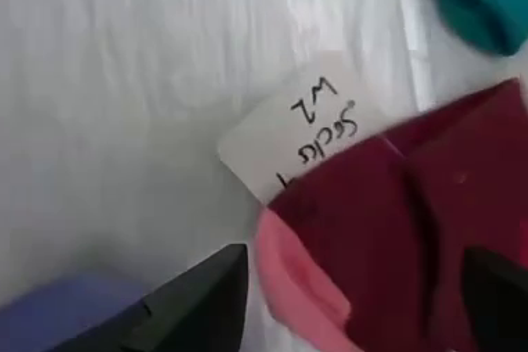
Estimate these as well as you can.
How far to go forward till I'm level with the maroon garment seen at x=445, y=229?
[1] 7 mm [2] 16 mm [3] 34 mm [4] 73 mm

[3] 34 mm

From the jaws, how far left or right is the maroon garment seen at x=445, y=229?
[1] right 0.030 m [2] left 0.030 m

[1] right 0.030 m

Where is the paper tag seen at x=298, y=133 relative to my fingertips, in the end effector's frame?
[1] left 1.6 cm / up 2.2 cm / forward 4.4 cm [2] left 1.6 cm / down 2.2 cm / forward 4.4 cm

[1] left 1.6 cm / up 2.2 cm / forward 4.4 cm

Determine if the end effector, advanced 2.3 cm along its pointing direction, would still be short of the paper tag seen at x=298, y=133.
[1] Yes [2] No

[1] Yes

